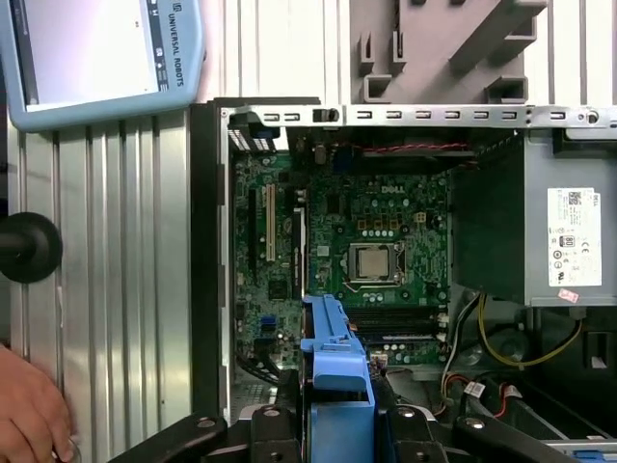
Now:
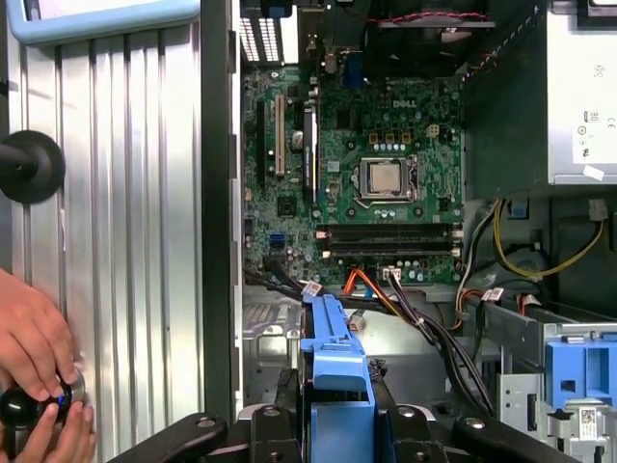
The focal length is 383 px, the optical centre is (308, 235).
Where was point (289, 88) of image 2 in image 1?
[280, 174]
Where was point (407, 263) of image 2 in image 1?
[394, 347]
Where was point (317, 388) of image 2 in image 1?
on the gripper
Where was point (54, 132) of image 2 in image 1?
[52, 214]
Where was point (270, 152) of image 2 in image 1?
[261, 239]
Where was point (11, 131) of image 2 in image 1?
[9, 213]
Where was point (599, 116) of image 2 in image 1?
[574, 241]
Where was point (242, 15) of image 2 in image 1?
[232, 128]
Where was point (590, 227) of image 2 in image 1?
[571, 321]
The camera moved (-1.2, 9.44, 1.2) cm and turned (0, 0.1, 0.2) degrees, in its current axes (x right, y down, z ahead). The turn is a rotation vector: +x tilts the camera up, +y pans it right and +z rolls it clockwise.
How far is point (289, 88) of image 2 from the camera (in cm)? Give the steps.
Same point in image 1: (280, 174)
Lens distortion: small
Corrected for the turn = (280, 174) rotated by (0, -0.1, -0.2) degrees = (279, 174)
Shift in y = 174 - 88 = 86 px
Pixels from centre = 174 - 235 = -61 px
Depth = (focal length * move down - pixels from centre * move ahead) / shift = (383 * 9.44 - (-61) * 1.2) / 86 = (3615.52 - (-73.2)) / 86 = 3688.72 / 86 = 42.9 cm
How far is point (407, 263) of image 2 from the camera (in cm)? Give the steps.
Same point in image 1: (394, 347)
Lens distortion: small
Corrected for the turn = (394, 347) rotated by (0, -0.1, -0.2) degrees = (394, 347)
Shift in y = 347 - 263 = 84 px
Pixels from centre = 347 - 235 = 112 px
Depth = (focal length * move down - pixels from centre * move ahead) / shift = (383 * 9.44 - 112 * 1.2) / 84 = (3615.52 - 134.4) / 84 = 3481.12 / 84 = 41.4 cm
